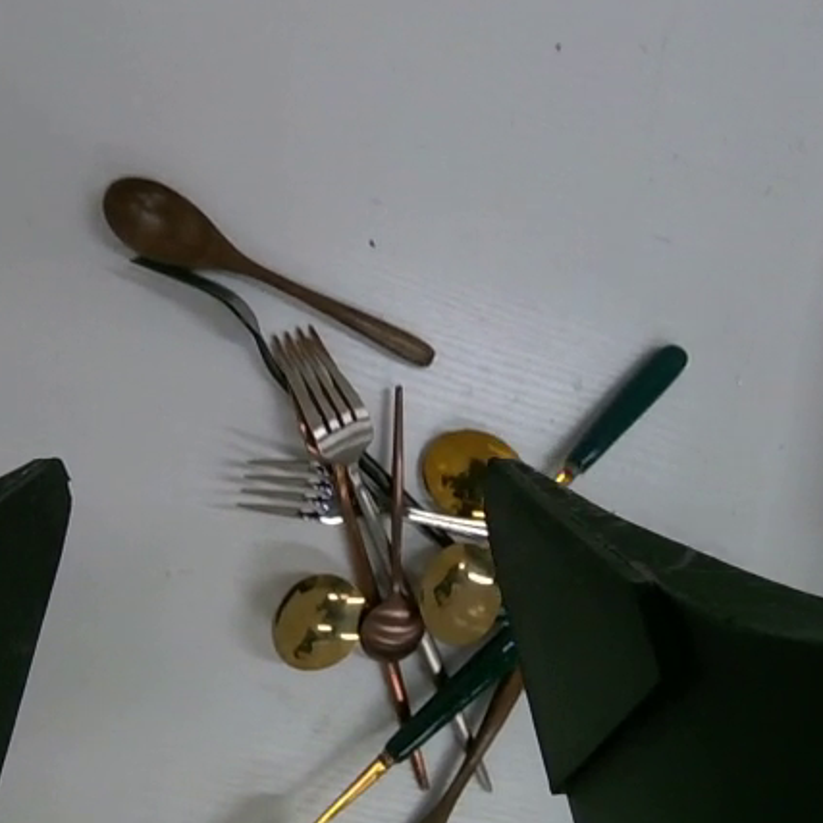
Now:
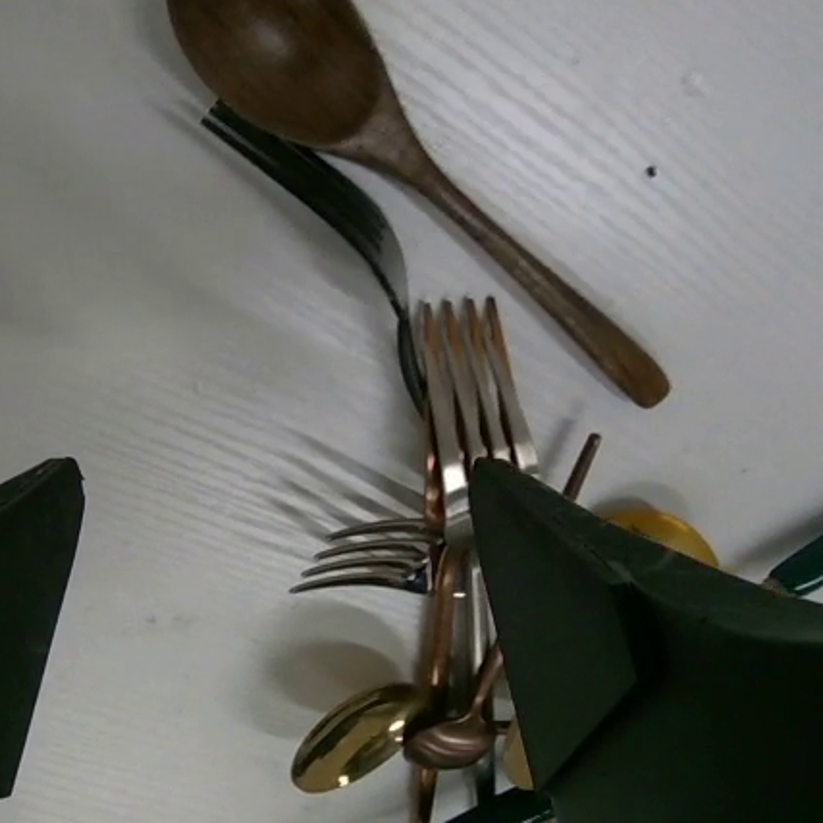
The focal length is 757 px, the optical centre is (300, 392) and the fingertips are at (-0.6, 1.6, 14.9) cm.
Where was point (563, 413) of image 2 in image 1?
[377, 382]
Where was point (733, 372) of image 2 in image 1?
[472, 336]
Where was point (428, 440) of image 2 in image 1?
[297, 408]
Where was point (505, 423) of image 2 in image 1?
[343, 395]
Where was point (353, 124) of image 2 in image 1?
[202, 249]
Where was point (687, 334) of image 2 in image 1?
[431, 320]
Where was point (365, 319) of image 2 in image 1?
[242, 353]
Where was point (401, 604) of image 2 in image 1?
[325, 533]
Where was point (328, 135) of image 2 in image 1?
[192, 259]
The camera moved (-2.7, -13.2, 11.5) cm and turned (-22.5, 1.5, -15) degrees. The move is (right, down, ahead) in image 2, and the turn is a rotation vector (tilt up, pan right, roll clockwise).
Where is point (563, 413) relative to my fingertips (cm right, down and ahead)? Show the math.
Same point in image 1: (377, 382)
Lens distortion: small
With the camera's turn undone = (377, 382) rotated by (22.5, -1.5, 15) degrees = (404, 91)
Disparity in y = 91 − 413 = -322 px
Pixels from centre = 91 − 392 = -301 px
Depth = (focal length × move down − pixels from centre × move ahead) / disparity = (757 × (-13.2) − (-301) × 11.5) / (-322) = (-9992.4 − (-3461.5)) / (-322) = -6530.9 / (-322) = 20.3 cm
Right of the camera = (x − centre x) × depth / focal length = (563 − 300) × 20.3 / 757 = 7.1 cm
Down from the camera = (y − centre y) × depth / focal length = (413 − 392) × 20.3 / 757 = 0.6 cm
From the fingertips = (right, down, depth) − fingertips = (7.1, 0.6, 20.3) − (-0.6, 1.6, 14.9) = (7.7, -1.0, 5.4) cm
Is that point where the fingertips would close? no
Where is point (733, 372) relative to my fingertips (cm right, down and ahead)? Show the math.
Same point in image 1: (472, 336)
Lens distortion: small
With the camera's turn undone = (472, 336) rotated by (22.5, -1.5, 15) degrees = (519, 68)
Disparity in y = 68 − 372 = -304 px
Pixels from centre = 68 − 392 = -324 px
Depth = (focal length × move down − pixels from centre × move ahead) / disparity = (757 × (-13.2) − (-324) × 11.5) / (-304) = (-9992.4 − (-3726)) / (-304) = -6266.4 / (-304) = 20.6 cm
Right of the camera = (x − centre x) × depth / focal length = (733 − 300) × 20.6 / 757 = 11.8 cm
Down from the camera = (y − centre y) × depth / focal length = (372 − 392) × 20.6 / 757 = -0.5 cm
From the fingertips = (right, down, depth) − fingertips = (11.8, -0.5, 20.6) − (-0.6, 1.6, 14.9) = (12.4, -2.1, 5.7) cm
Is that point where the fingertips would close? no
